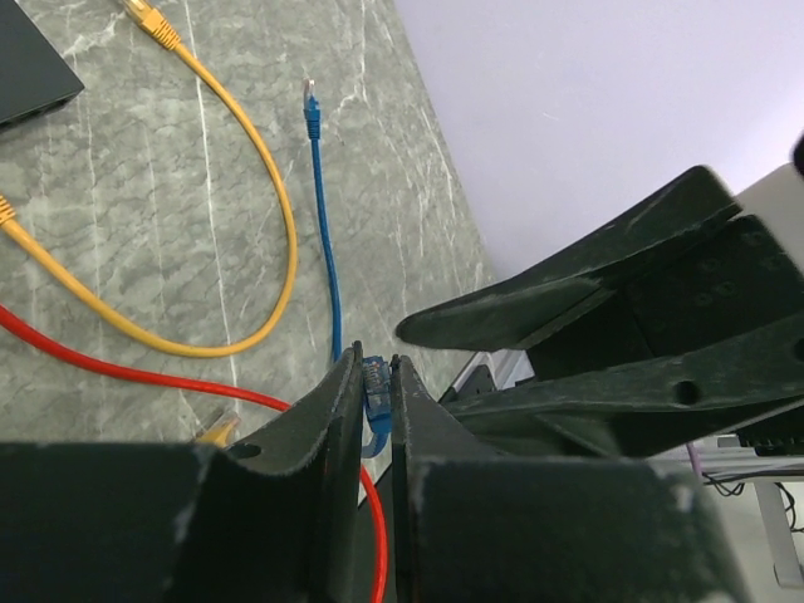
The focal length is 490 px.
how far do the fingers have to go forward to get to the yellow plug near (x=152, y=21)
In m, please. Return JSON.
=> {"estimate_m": 0.250}
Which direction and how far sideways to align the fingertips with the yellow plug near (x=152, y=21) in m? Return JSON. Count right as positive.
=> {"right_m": -0.154}
